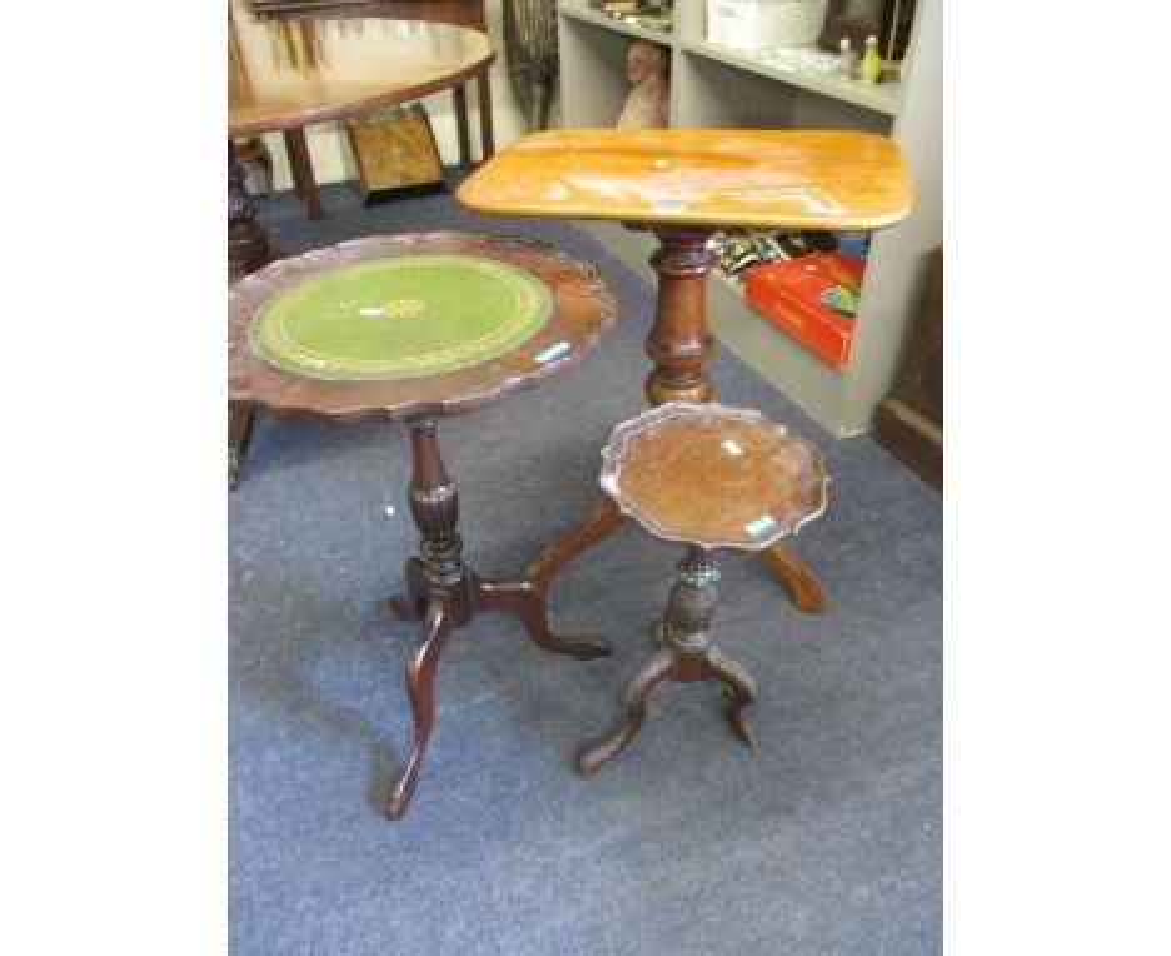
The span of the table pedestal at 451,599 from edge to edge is 0.30 m.
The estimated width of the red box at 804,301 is 0.23 m.
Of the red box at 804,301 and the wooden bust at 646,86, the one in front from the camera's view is the red box.
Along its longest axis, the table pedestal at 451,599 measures 0.54 m.
